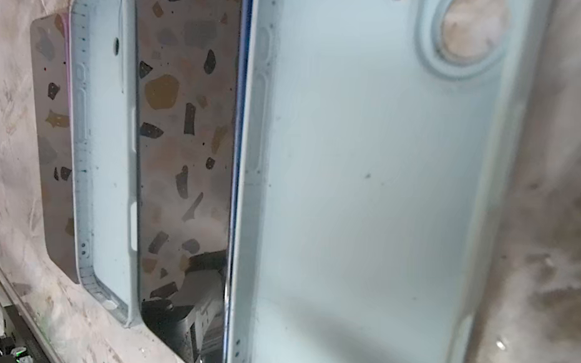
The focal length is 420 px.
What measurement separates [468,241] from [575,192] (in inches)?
0.80

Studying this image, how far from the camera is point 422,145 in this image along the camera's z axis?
9.8 centimetres

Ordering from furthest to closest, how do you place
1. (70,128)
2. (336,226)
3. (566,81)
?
(70,128) → (336,226) → (566,81)

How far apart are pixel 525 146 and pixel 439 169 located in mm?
17

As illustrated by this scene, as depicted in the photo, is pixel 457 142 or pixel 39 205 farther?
pixel 39 205

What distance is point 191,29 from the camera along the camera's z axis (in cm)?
15.1

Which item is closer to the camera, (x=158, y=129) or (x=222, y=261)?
(x=222, y=261)

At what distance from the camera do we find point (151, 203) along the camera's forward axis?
179mm

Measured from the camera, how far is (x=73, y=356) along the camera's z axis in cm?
28.9

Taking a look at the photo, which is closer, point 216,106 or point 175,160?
point 216,106

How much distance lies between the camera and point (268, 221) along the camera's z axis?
0.136 meters

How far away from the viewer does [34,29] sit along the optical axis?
0.974ft

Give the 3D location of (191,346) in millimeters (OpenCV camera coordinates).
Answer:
(-40, 62, 160)

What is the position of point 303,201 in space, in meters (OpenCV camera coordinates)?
(0.003, 0.006, 0.124)

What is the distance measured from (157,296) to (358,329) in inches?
4.10

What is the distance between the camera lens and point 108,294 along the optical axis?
0.744 ft

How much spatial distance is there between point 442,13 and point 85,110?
20.5cm

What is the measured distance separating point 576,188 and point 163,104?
13.7cm

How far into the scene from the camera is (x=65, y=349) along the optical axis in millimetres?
301

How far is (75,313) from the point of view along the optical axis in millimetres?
281

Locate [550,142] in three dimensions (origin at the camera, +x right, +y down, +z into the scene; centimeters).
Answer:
(4.9, -0.6, 8.3)

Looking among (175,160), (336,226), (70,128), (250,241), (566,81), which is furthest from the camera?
(70,128)

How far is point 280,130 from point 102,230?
0.491 feet
